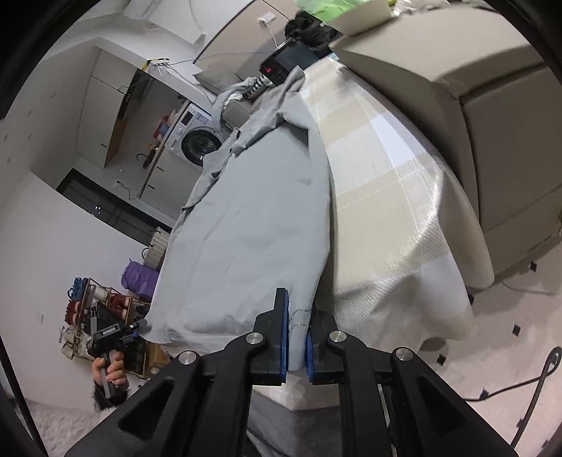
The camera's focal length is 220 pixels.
Q: Depth-wise, the spot at pixel [345, 130] or the spot at pixel [372, 166]: which comes first?
(1) the spot at pixel [372, 166]
(2) the spot at pixel [345, 130]
A: 1
Q: Depth of the spot at pixel [170, 120] from the viewer?
(1) 1084mm
(2) 635mm
(3) 1848mm
A: 3
Q: From the camera's point of view, is the spot at pixel [229, 63] more than 800mm away?
(1) Yes
(2) No
A: 1
Q: Compute the depth of the spot at pixel [326, 368] in camera coordinates.
(1) 69mm
(2) 129mm
A: 1
